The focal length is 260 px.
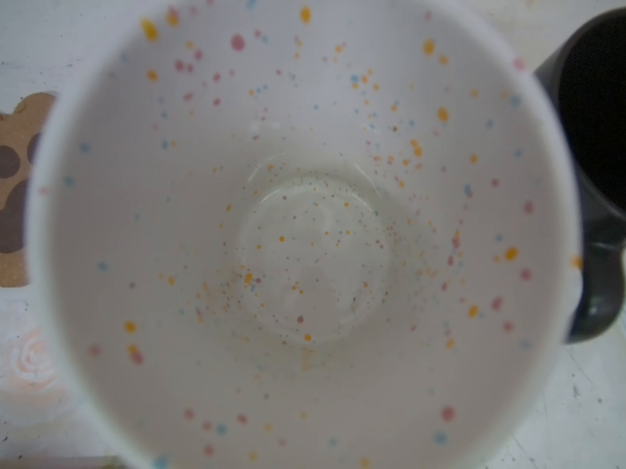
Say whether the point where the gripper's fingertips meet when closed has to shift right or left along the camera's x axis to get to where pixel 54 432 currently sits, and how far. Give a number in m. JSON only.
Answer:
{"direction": "left", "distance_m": 0.168}

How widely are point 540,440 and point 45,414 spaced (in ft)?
1.07

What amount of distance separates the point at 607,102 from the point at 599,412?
0.19 meters

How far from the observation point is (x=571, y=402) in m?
0.17

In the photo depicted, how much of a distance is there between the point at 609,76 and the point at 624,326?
0.17m

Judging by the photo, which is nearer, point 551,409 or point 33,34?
point 551,409

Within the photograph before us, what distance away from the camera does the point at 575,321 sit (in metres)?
0.10

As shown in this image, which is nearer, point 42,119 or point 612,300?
point 612,300

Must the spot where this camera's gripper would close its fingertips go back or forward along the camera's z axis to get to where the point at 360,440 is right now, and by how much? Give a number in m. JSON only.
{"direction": "back", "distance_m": 0.030}

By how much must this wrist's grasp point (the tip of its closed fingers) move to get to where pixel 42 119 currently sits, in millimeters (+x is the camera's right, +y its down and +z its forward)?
(-195, -132, 108)

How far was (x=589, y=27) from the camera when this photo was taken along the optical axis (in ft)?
0.31

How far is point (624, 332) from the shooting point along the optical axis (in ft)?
0.57

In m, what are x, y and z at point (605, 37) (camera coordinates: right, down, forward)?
(0.109, -0.069, 0.098)

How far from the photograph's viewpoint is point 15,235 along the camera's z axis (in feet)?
0.61

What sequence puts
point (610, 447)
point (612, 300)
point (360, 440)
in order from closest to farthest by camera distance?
point (360, 440) < point (612, 300) < point (610, 447)

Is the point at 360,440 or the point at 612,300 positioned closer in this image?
the point at 360,440

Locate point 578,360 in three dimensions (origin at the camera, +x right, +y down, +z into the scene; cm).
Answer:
(18.5, 8.2, 17.2)

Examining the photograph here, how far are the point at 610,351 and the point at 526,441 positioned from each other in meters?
0.09

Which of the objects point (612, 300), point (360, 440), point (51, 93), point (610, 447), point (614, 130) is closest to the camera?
point (360, 440)

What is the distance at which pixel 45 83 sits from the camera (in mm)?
210

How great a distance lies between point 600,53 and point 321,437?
0.542ft

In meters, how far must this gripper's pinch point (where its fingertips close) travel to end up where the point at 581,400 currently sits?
0.20

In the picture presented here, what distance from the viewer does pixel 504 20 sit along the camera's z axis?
0.712 feet

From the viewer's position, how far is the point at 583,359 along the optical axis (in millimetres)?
172

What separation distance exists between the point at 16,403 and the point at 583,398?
0.38 metres

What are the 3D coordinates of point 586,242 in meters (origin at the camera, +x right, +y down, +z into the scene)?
(0.110, 0.003, 0.101)

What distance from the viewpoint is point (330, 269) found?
0.14 meters
